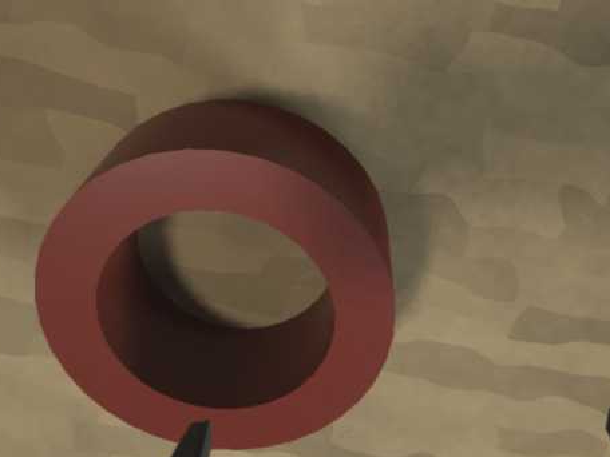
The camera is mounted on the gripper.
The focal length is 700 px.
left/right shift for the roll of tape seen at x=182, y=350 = 7.1 centimeters left
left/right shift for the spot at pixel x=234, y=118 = 4.5 centimeters left
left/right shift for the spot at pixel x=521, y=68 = 4.8 centimeters right
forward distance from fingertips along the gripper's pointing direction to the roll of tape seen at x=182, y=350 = 11.4 centimeters
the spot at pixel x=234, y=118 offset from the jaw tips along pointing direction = 11.5 centimeters
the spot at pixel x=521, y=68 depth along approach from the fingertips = 13.2 centimeters
